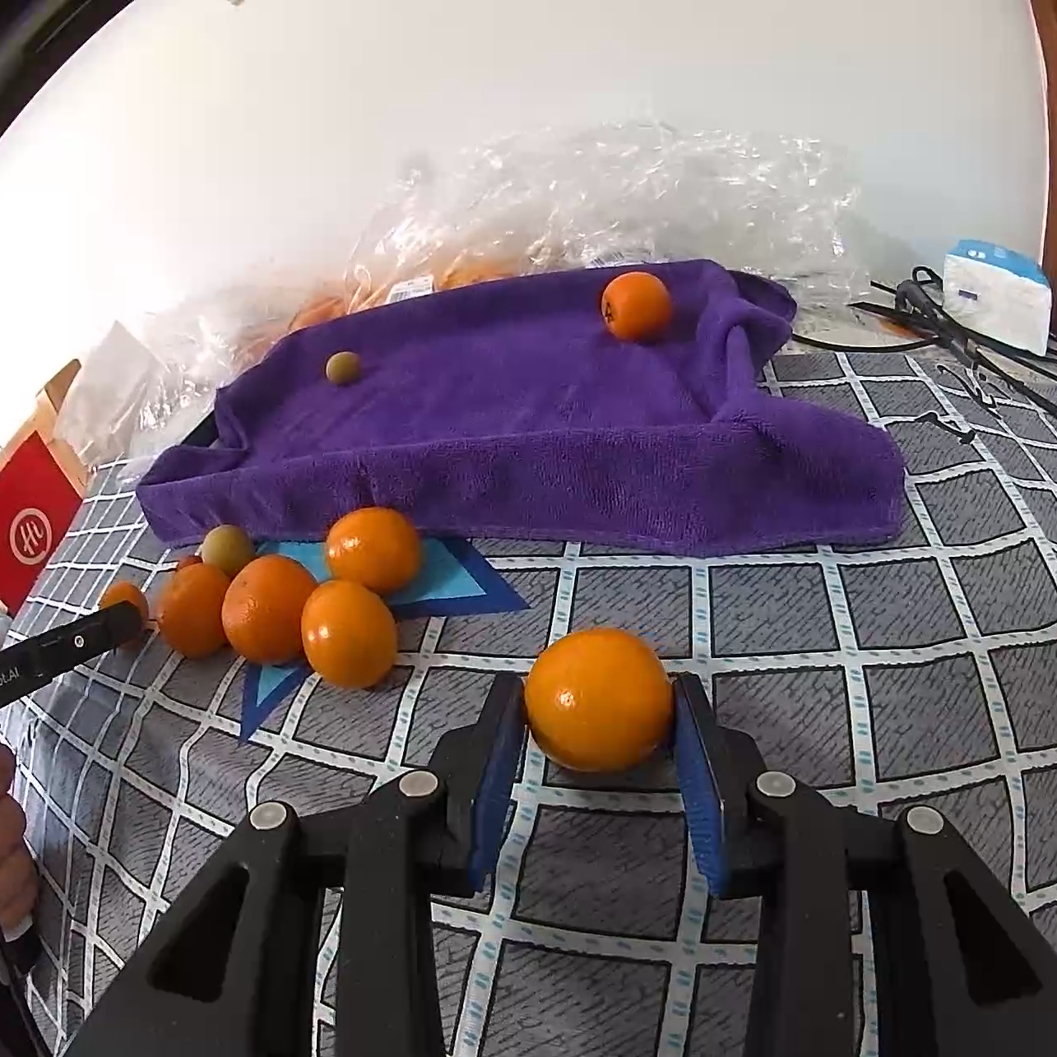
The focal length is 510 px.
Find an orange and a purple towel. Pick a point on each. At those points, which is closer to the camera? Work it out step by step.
Orange: at (597, 696), depth ≈ 10.0 cm
Purple towel: at (497, 410), depth ≈ 23.6 cm
Compare the depths: 10.0 < 23.6
Closer to the camera: orange
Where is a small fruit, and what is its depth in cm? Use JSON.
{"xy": [373, 547], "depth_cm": 15.7}
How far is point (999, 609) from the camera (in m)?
0.123
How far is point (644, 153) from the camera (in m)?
0.314
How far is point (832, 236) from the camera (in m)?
0.303
